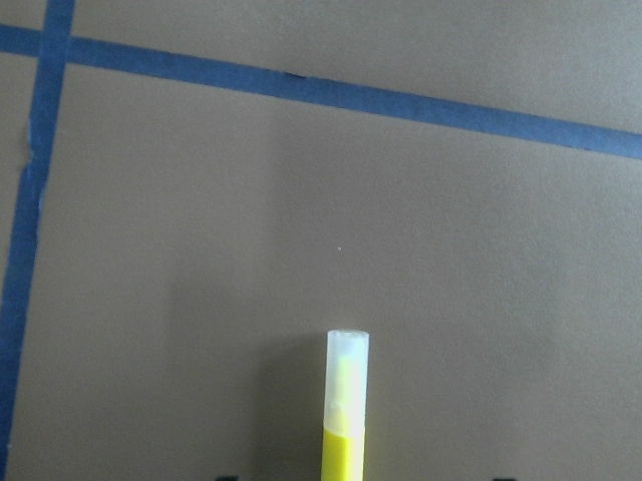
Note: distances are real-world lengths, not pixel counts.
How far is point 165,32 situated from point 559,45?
0.158 metres

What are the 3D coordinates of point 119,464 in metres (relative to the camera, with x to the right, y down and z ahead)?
(-0.077, 0.086, 0.176)

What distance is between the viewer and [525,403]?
0.191 metres

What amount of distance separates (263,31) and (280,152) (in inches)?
1.86

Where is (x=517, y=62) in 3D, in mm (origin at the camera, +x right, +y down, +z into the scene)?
(80, -72, 188)

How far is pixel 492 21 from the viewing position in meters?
0.187

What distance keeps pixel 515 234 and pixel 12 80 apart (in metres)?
0.203

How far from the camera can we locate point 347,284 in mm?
183

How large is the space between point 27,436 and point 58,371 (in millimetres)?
27

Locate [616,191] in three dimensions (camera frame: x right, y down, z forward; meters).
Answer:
(0.124, -0.020, 0.193)

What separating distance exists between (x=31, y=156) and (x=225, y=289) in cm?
8.7

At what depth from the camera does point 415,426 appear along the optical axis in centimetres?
18.7

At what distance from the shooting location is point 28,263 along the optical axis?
17.2 cm

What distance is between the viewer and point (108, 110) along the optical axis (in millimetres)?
174

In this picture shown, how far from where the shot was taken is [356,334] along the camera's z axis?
7.09 inches

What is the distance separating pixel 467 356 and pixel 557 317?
0.041 m

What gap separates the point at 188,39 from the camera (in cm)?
17.6

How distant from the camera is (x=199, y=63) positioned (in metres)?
0.176

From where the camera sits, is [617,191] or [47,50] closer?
[47,50]

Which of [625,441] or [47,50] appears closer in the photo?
[47,50]
